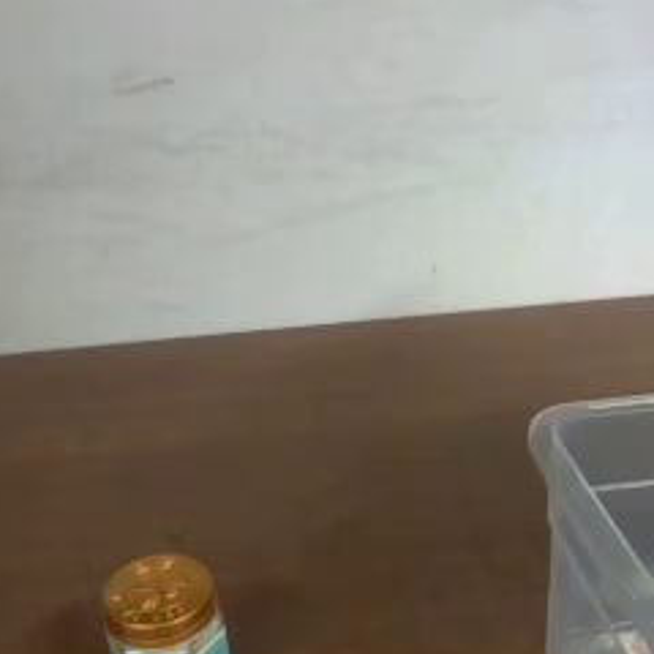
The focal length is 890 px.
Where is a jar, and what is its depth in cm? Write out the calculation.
Location: (159, 595)
Opposite edges: (113, 652), (225, 628)
Size in the image = √((225 - 113)² + (652 - 628)²) = 115 px
Physical size ≈ 3.8 cm
Depth = focal length · physical size / size in the image = 890 · 3.8 / 115 = 29.4 cm
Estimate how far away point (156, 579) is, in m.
0.304
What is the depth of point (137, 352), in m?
0.603
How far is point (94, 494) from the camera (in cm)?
45.5
